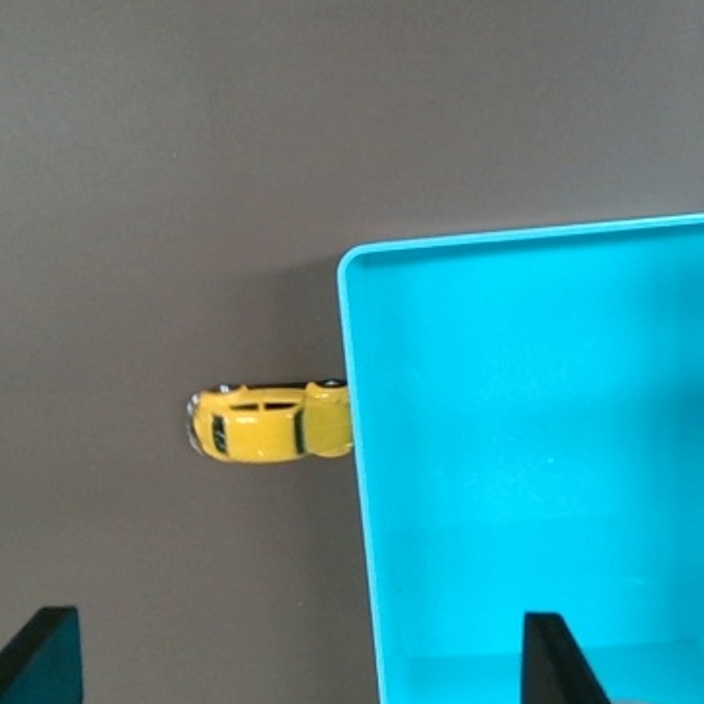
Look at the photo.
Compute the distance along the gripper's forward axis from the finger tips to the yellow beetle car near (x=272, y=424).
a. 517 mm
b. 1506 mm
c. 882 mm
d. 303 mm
d. 303 mm
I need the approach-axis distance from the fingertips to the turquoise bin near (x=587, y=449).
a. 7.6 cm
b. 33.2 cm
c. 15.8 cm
b. 33.2 cm
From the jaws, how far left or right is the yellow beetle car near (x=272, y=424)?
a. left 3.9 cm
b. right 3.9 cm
a. left 3.9 cm
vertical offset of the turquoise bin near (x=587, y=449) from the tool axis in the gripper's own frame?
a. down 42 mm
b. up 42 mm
a. down 42 mm
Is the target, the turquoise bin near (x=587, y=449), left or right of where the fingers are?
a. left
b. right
b. right
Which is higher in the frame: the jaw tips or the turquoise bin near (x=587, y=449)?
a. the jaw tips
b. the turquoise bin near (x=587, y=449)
b. the turquoise bin near (x=587, y=449)
